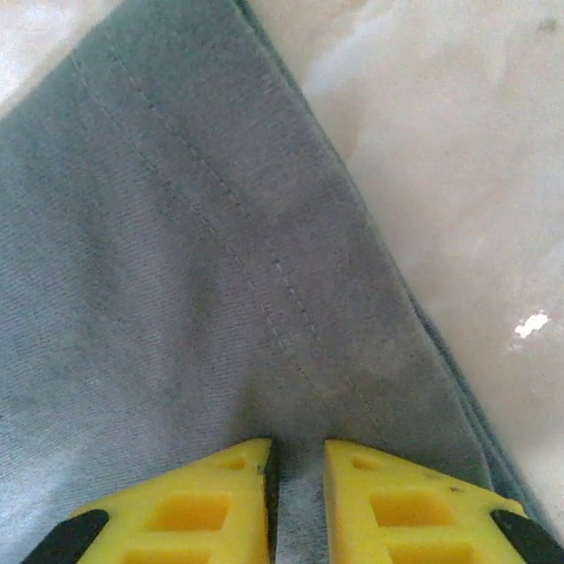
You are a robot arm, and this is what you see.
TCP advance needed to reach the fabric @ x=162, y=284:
0.7 cm
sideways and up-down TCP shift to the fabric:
Left 2.5 cm, up 3.6 cm
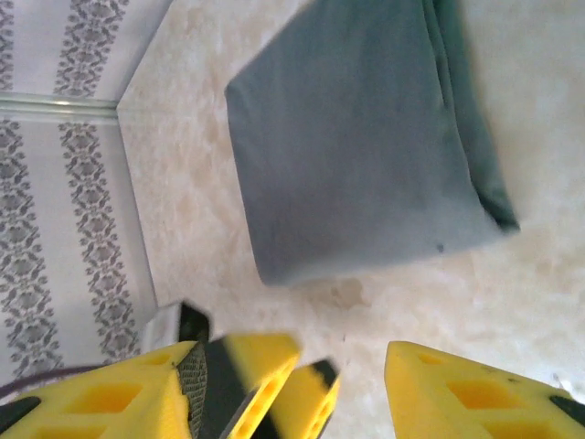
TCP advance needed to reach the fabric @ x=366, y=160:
17.6 cm
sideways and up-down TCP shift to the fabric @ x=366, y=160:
Right 5.2 cm, up 0.3 cm
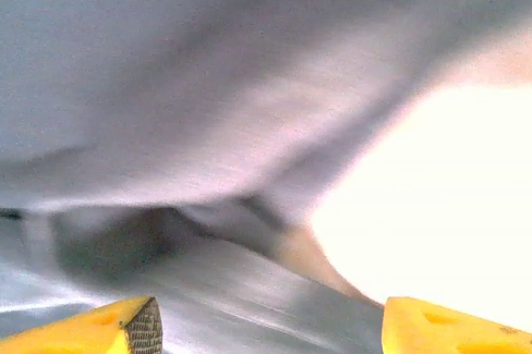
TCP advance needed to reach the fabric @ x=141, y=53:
9.7 cm
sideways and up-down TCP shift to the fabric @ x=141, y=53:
Left 4.9 cm, up 3.6 cm
